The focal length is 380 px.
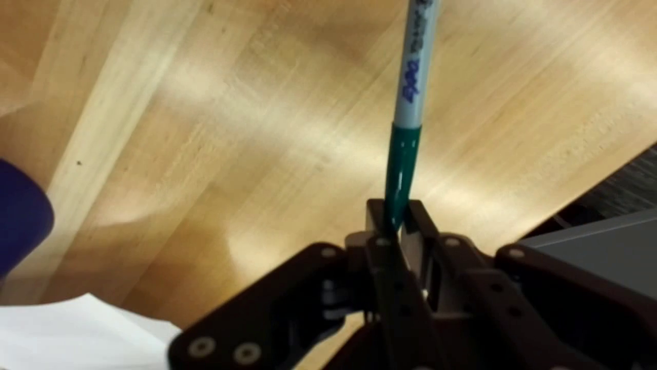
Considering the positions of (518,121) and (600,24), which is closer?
(600,24)

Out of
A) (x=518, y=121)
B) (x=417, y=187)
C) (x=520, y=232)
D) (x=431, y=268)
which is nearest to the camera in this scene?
(x=431, y=268)

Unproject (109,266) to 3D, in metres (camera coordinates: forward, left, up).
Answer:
(0.277, 0.163, -0.059)

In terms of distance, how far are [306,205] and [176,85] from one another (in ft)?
0.350

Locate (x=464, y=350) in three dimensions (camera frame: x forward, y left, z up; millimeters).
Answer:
(84, -30, -37)

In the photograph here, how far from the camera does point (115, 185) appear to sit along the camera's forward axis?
0.772 ft

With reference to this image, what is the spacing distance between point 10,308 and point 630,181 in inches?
63.23

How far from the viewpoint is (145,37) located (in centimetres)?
18.6

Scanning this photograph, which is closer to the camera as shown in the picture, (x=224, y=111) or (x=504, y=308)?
(x=504, y=308)

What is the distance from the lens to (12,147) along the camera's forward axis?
21.7 cm

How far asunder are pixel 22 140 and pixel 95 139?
0.133ft

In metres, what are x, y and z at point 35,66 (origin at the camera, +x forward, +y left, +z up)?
(0.192, 0.150, 0.061)

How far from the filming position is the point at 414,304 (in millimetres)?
90

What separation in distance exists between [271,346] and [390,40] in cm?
16.0

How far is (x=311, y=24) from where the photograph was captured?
18.6cm

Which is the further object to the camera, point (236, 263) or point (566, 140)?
point (236, 263)

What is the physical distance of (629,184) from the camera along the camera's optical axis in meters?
1.284

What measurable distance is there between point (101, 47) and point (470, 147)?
209 mm

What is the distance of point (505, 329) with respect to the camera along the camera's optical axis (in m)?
0.081

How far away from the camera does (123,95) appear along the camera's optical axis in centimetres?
20.2

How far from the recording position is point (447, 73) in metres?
0.203

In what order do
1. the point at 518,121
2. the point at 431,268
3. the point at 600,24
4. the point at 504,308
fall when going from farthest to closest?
1. the point at 518,121
2. the point at 600,24
3. the point at 431,268
4. the point at 504,308

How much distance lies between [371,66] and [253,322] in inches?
5.96
